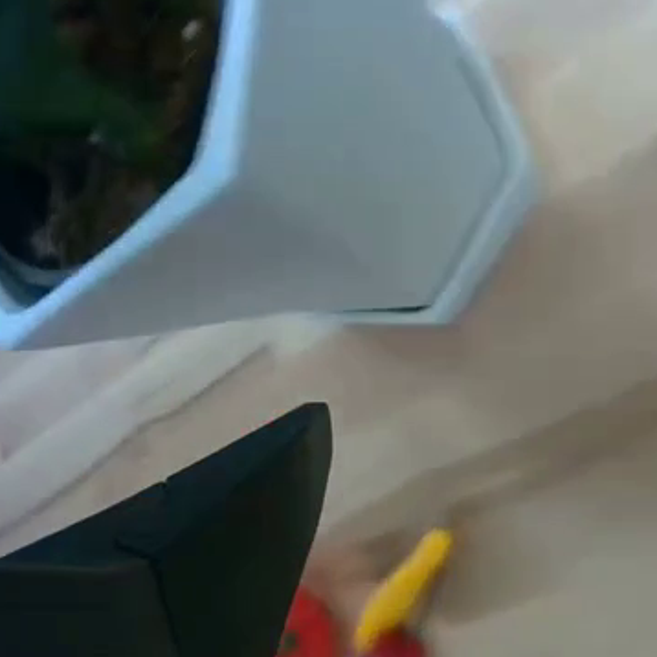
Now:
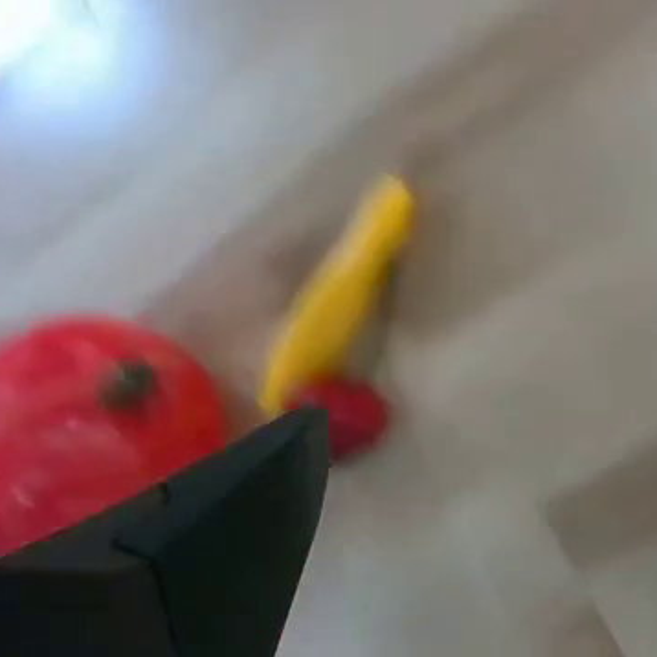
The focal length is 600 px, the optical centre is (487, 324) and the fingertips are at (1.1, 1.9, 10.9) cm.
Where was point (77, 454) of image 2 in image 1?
out of view
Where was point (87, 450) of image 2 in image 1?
out of view
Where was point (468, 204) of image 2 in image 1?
[497, 542]
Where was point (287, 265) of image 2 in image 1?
[375, 552]
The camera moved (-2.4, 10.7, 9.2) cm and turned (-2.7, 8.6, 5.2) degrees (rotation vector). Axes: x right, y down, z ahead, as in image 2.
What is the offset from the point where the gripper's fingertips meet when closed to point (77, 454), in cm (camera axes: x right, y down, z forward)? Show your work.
In image 1: out of view, so can't triangulate
Depth by eye ≈ 12.6 cm
Right of the camera = (x - centre x) · depth / focal length = (77 - 487) · 12.6 / 600 = -8.6 cm
Down from the camera = (y - centre y) · depth / focal length = (454 - 324) · 12.6 / 600 = 2.7 cm
From the fingertips = (right, down, depth) - fingertips = (-8.6, 2.7, 12.6) - (1.1, 1.9, 10.9) = (-9.7, 0.8, 1.7) cm
Would closing now pinch that exact spot? no
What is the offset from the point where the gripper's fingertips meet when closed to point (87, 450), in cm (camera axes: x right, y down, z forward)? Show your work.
In image 1: out of view, so can't triangulate
Depth by eye ≈ 12.6 cm
Right of the camera = (x - centre x) · depth / focal length = (87 - 487) · 12.6 / 600 = -8.4 cm
Down from the camera = (y - centre y) · depth / focal length = (450 - 324) · 12.6 / 600 = 2.6 cm
From the fingertips = (right, down, depth) - fingertips = (-8.4, 2.6, 12.6) - (1.1, 1.9, 10.9) = (-9.5, 0.7, 1.7) cm
Would closing now pinch that exact spot? no
